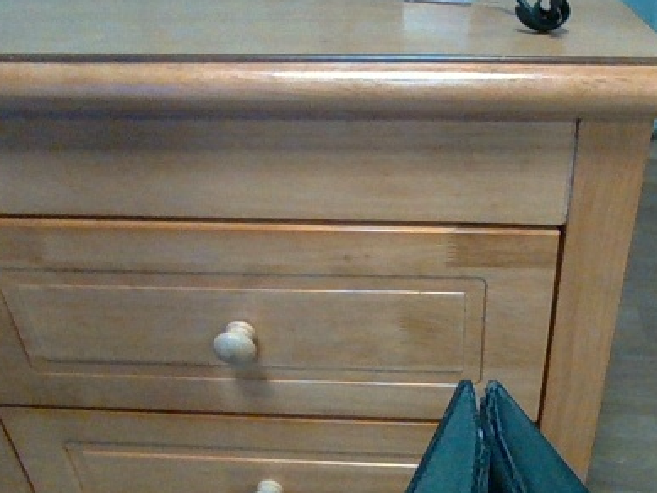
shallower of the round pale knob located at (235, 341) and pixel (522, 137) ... pixel (522, 137)
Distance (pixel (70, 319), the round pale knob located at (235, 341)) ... 0.111 m
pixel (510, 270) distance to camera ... 0.368 m
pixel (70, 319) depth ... 0.433 m
